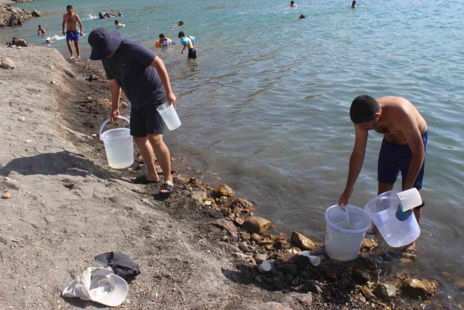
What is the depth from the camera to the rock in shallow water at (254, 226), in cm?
446.1
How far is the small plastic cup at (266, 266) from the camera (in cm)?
354.5
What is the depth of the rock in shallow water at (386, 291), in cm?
346.1
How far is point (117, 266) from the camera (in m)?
2.87
